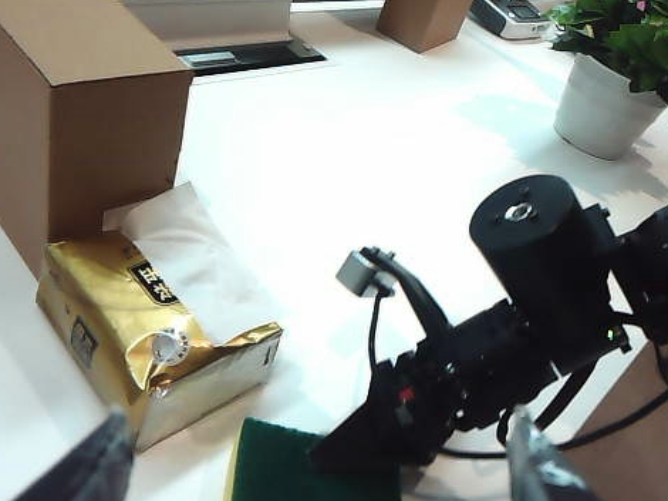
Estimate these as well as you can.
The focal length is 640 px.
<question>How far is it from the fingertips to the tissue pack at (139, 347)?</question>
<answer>0.321 metres</answer>
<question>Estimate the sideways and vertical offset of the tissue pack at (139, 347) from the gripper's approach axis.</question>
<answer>0.135 metres left / 0.192 metres down</answer>
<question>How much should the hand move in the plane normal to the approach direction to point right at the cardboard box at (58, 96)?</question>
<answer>0.177 metres left / 0.058 metres down</answer>
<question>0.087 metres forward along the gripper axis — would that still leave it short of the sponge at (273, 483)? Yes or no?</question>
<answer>yes</answer>
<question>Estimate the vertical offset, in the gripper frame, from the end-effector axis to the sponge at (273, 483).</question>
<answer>0.253 metres down</answer>
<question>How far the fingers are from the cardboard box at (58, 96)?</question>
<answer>0.335 metres</answer>
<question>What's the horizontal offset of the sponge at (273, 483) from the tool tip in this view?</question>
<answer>0.055 metres left</answer>
